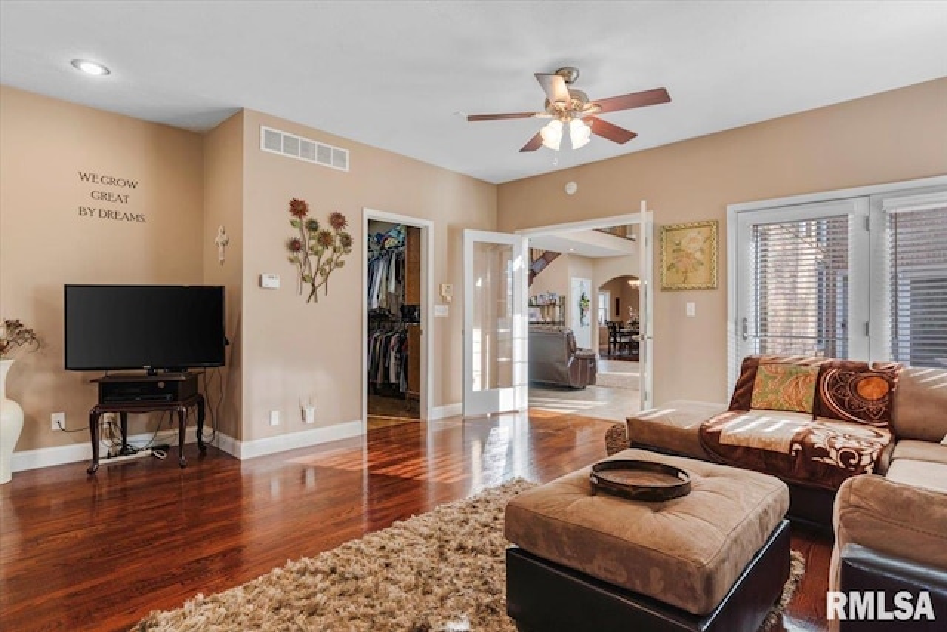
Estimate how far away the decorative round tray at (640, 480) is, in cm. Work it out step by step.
Endpoints: (589, 475), (691, 487)
Actual span ≈ 39.6 cm
Span in pixels = √((691 − 589)² + (487 − 475)²) = 103 px
Focal length ≈ 480 px
Distance from the camera = focal length × actual span / span in pixels = 480 × 39.6 / 103 = 184.5 cm
